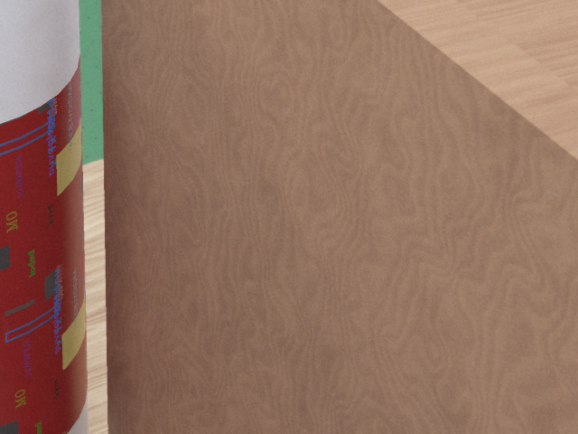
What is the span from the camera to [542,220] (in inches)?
12.88

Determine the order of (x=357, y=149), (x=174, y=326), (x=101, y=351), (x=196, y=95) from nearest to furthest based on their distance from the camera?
(x=357, y=149), (x=196, y=95), (x=174, y=326), (x=101, y=351)

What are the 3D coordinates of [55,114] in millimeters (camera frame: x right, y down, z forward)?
(-62, -27, 492)

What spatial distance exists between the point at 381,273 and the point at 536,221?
0.06 m

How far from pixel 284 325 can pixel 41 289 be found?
104 mm

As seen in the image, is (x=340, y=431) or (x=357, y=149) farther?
(x=340, y=431)

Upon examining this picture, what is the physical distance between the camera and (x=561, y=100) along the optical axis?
330 millimetres

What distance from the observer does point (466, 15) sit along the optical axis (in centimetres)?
35.7

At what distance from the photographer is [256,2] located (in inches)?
16.05

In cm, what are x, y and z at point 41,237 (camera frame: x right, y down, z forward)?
(-6.7, 0.6, 50.5)

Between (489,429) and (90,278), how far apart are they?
34.7 cm

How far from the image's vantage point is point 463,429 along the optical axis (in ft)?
1.22

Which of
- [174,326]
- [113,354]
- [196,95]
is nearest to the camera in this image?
[196,95]

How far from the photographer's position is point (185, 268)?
18.97 inches

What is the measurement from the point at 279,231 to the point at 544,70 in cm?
10.3

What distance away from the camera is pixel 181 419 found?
51.0 cm

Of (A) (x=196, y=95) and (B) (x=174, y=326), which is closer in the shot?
(A) (x=196, y=95)

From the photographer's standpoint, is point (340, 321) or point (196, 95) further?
point (196, 95)

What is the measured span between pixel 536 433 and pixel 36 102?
7.48 inches

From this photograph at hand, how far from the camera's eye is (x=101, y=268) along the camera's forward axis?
2.279 ft

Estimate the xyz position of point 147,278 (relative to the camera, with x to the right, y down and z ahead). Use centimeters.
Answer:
(-3.9, 1.7, 50.8)

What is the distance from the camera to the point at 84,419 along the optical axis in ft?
1.86

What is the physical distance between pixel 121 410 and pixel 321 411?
0.453 feet
